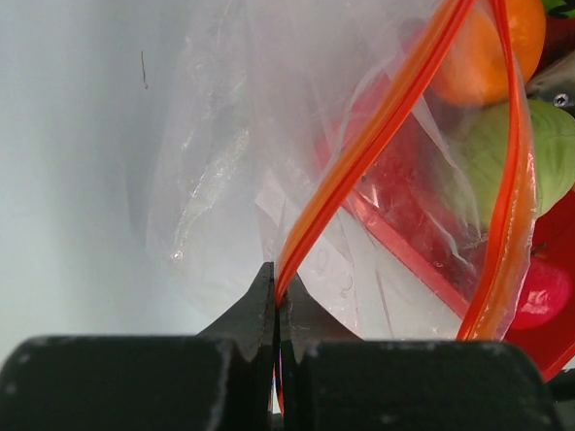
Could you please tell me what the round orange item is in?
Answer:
The red container
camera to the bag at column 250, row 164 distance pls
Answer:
The camera is 29.5 cm from the bag at column 250, row 164.
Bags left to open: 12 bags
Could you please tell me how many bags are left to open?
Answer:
There are 12 bags left to open.
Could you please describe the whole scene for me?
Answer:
A clear plastic bag with an orange-red zip edge lies open in front of a dark gripper on a pale, smooth surface. To the right, a red container holds colourful items that look like fruit or vegetables, including orange, pale green and pinkish-red ones. Part of the bag overlaps the container.
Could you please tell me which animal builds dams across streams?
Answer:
The beaver
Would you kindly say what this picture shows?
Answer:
It shows a dark gripper at a clear plastic bag with an orange-red edge, beside a red container of colourful, produce-like items.
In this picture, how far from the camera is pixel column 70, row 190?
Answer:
27.3 cm, roughly.
